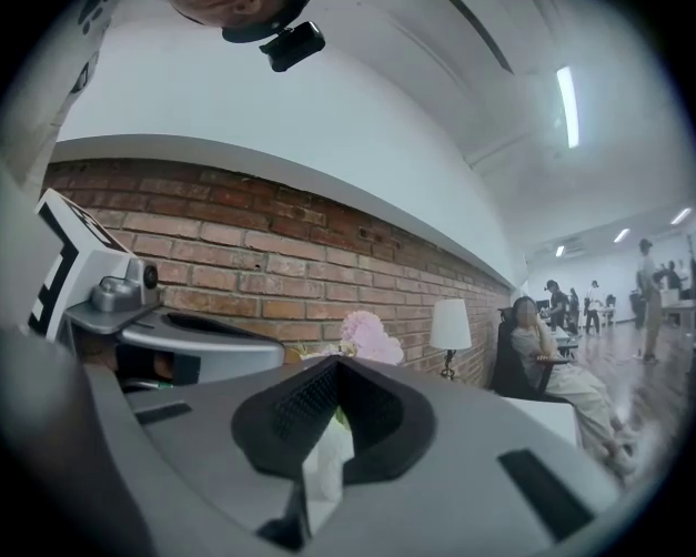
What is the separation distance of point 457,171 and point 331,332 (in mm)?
1528

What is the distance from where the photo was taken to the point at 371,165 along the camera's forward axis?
49.0 cm

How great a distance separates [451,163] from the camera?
1.045 m

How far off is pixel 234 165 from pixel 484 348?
1.891 metres

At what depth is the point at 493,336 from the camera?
132.8cm

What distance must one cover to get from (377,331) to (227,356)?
0.168 meters

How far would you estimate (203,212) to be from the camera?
0.337m

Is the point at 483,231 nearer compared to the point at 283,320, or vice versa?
the point at 283,320

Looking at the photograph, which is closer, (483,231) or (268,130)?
(268,130)

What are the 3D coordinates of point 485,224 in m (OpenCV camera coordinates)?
(1.233, -0.478, 1.226)

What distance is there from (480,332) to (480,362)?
0.816 feet

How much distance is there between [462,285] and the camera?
3.286 feet

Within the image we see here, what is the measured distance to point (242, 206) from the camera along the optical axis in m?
0.394

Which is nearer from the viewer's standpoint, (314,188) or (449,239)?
(314,188)

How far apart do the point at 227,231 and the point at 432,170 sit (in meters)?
0.989

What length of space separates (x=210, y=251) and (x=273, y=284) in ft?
0.598

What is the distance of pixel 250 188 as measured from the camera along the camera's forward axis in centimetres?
41.0

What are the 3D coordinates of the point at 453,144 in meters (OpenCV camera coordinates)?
(1.139, -1.430, 1.345)

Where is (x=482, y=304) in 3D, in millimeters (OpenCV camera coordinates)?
(1141, 223, 1206)

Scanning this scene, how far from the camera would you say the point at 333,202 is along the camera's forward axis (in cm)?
55.2

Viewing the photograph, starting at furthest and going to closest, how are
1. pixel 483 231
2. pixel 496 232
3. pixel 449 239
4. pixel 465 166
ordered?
pixel 496 232 → pixel 465 166 → pixel 483 231 → pixel 449 239

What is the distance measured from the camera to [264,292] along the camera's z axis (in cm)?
39.9

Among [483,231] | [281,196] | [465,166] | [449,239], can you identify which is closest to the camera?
[281,196]
